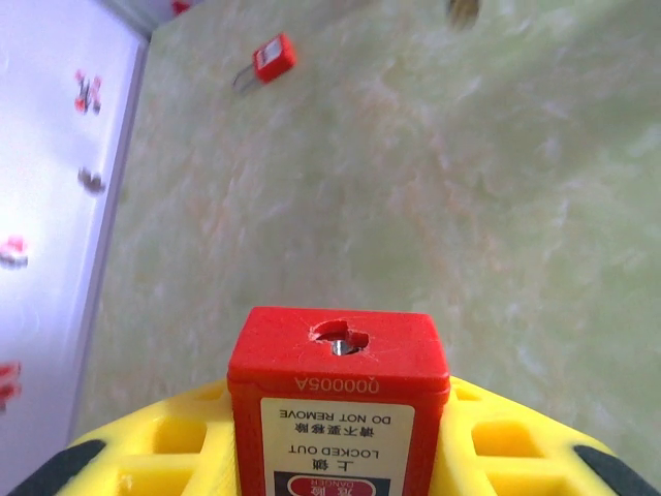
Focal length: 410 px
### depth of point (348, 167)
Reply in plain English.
From the lens, point (348, 167) is about 0.389m away.

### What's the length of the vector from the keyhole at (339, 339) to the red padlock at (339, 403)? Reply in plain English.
The 3D distance between the keyhole at (339, 339) and the red padlock at (339, 403) comes to 0.014m.

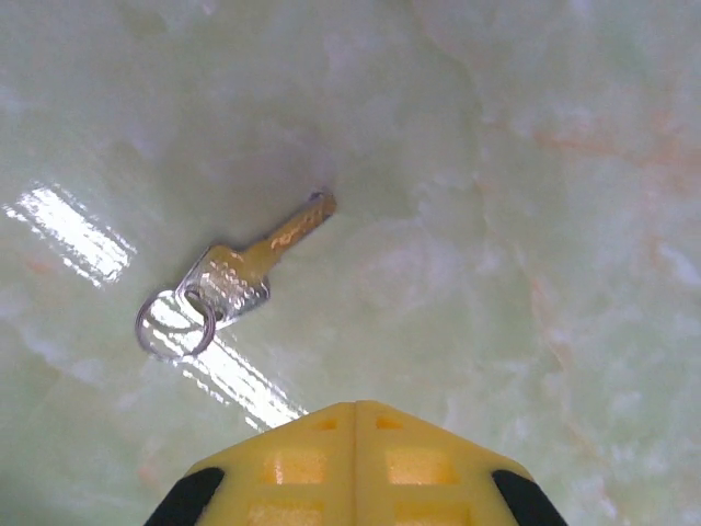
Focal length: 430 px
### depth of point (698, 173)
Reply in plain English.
From the lens, point (698, 173) is about 0.155m away.

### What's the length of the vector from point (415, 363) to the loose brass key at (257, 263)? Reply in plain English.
The 3D distance between point (415, 363) and the loose brass key at (257, 263) comes to 0.066m.

